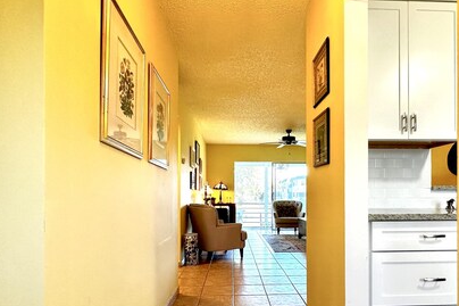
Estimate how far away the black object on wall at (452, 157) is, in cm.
240.8
